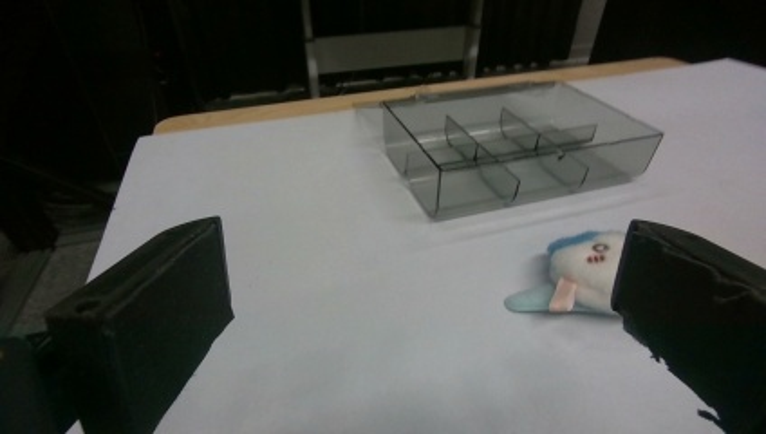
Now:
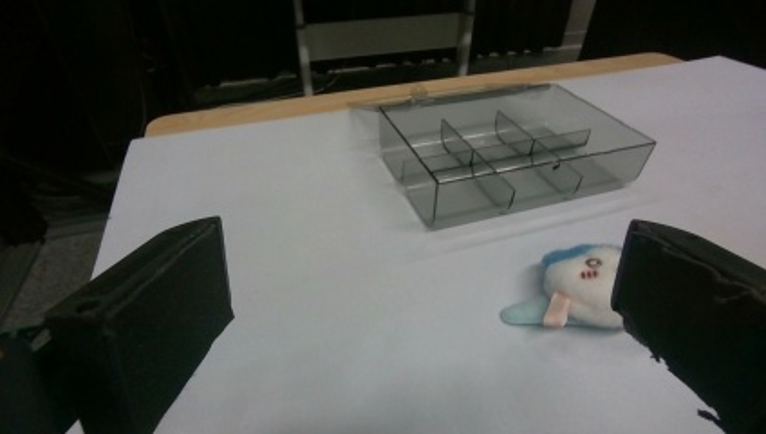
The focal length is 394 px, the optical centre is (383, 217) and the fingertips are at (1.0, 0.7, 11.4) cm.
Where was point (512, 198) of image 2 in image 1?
[516, 189]
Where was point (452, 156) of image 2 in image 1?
[456, 150]
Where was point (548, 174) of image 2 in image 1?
[553, 167]
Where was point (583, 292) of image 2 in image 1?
[590, 276]
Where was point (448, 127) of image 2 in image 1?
[453, 123]
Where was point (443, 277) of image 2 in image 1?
[446, 266]
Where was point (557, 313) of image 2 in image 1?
[563, 299]
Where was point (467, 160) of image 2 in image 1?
[471, 154]
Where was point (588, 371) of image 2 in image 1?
[595, 358]
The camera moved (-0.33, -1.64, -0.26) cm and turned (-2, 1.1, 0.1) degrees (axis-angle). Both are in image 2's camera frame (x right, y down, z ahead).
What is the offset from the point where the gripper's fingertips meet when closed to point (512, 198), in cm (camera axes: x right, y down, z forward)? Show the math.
In image 1: (516, 189)
Lens distortion: small
Without the rotation = (516, 189) rotated by (2, -1.1, -0.1) degrees = (508, 175)
Shift in y = 175 − 198 = -23 px
Pixels from centre = 175 − 217 = -42 px
Depth = (focal length × move down − pixels from centre × move ahead) ÷ shift = (394 × (-1.64) − (-42) × (-0.26)) ÷ (-23) = (-646.16 − 10.92) ÷ (-23) = -657.08 ÷ (-23) = 28.6 cm
Right of the camera = (x − centre x) × depth ÷ focal length = (512 − 383) × 28.6 ÷ 394 = 9.4 cm
Down from the camera = (y − centre y) × depth ÷ focal length = (198 − 217) × 28.6 ÷ 394 = -1.4 cm
From the fingertips = (right, down, depth) − fingertips = (9.4, -1.4, 28.6) − (1.0, 0.7, 11.4) = (8.4, -2.1, 17.2) cm
Between the fingers? no
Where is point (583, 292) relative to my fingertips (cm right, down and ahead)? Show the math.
In image 1: (590, 276)
Lens distortion: small
Without the rotation = (590, 276) rotated by (2, -1.1, -0.1) degrees = (580, 261)
Shift in y = 261 − 292 = -31 px
Pixels from centre = 261 − 217 = 44 px
Depth = (focal length × move down − pixels from centre × move ahead) ÷ shift = (394 × (-1.64) − 44 × (-0.26)) ÷ (-31) = (-646.16 − (-11.44)) ÷ (-31) = -634.72 ÷ (-31) = 20.5 cm
Right of the camera = (x − centre x) × depth ÷ focal length = (583 − 383) × 20.5 ÷ 394 = 10.4 cm
Down from the camera = (y − centre y) × depth ÷ focal length = (292 − 217) × 20.5 ÷ 394 = 3.9 cm
From the fingertips = (right, down, depth) − fingertips = (10.4, 3.9, 20.5) − (1.0, 0.7, 11.4) = (9.4, 3.2, 9.1) cm
Between the fingers? no
